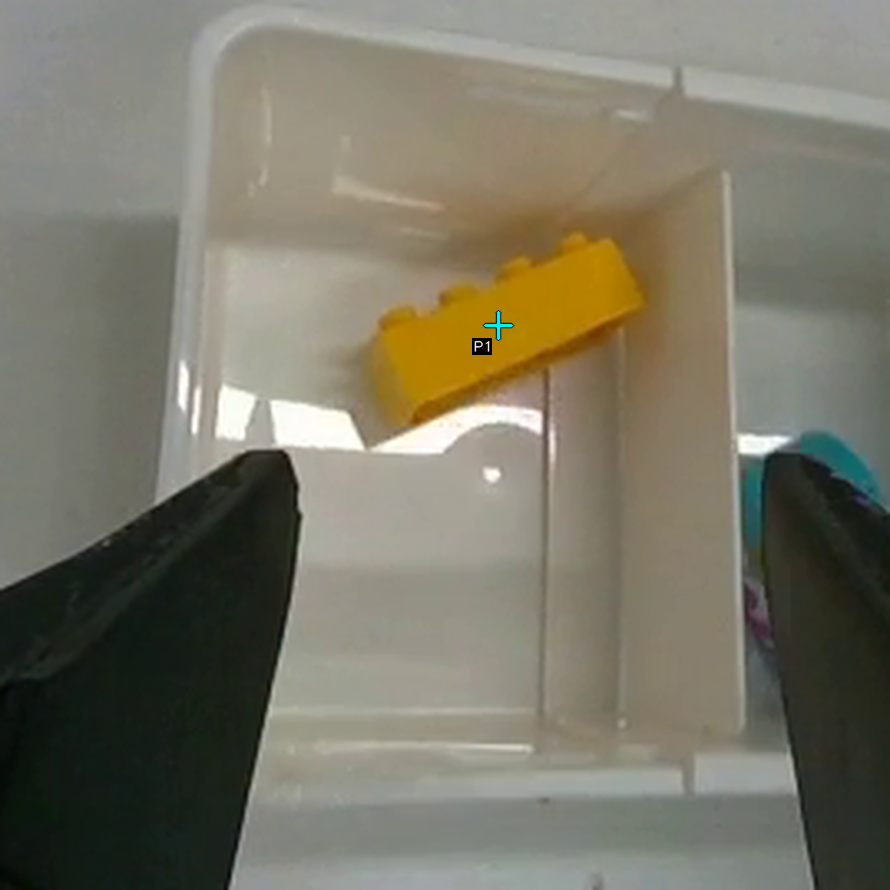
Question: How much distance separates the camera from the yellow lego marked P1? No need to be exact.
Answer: About 303mm.

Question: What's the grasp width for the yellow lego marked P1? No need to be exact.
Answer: About 24mm.

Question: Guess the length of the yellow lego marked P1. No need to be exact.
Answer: About 69mm.

